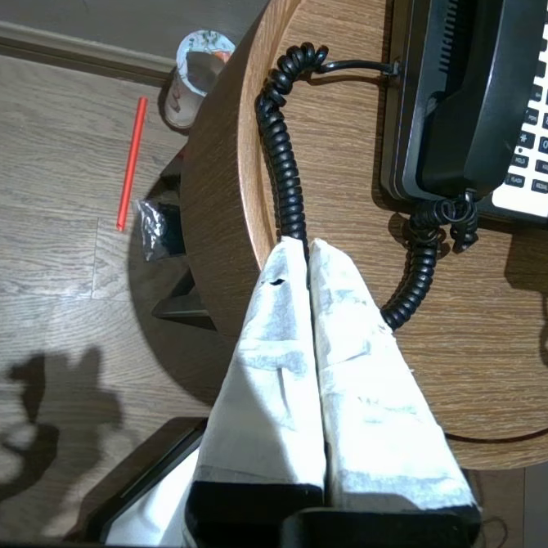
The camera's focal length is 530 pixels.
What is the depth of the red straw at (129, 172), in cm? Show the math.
Physical size ≈ 23.8 cm
Opposite edges: (119, 231), (143, 96)
Apparent size = √((143 − 119)² + (231 − 96)²) = 137 px
Distance = focal length × physical size / apparent size = 530 × 23.8 / 137 = 92.1 cm
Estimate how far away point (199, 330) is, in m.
0.935
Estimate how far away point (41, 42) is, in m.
0.817
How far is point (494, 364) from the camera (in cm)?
38.6
